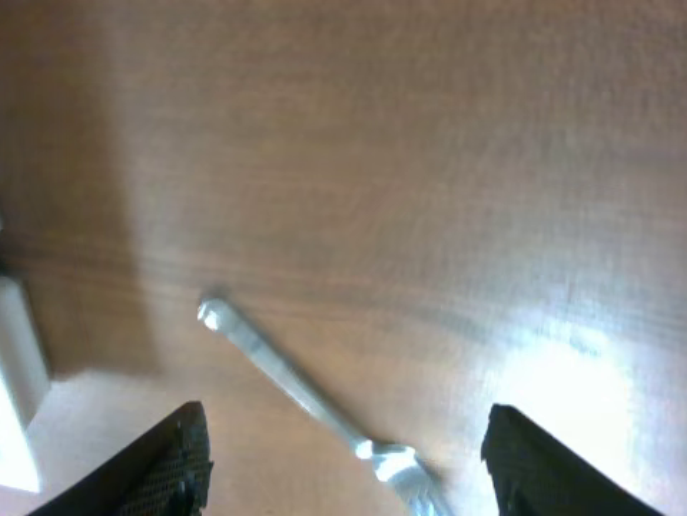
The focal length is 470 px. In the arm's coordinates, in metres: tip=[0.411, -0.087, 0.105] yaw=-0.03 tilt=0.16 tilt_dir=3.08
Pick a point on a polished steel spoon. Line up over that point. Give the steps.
Polished steel spoon: at (401, 472)
Going straight down, the gripper lands at: (391, 228)
Gap right in the picture ≈ 0.011 m
Gap up in the picture ≈ -0.146 m
Picture right, in the arm's axes = (cos(yaw), sin(yaw)) = (cos(-0.03), sin(-0.03)) = (1.000, -0.030)
Picture up, in the arm's axes = (-sin(yaw), cos(yaw)) = (0.030, 1.000)
Move = gap right · picture right + gap up · picture up = 0.011 · (1.000, -0.030) + (-0.146) · (0.030, 1.000) = (0.007, -0.146) m
Goal = tip + move = (0.411, -0.087) + (0.007, -0.146) = (0.418, -0.233) m
Distance to move = √(0.007² + (-0.146)²) = 0.146 m
Lined up to begin with (within 0.02 m)? 0.146 ≥ 0.02, so no
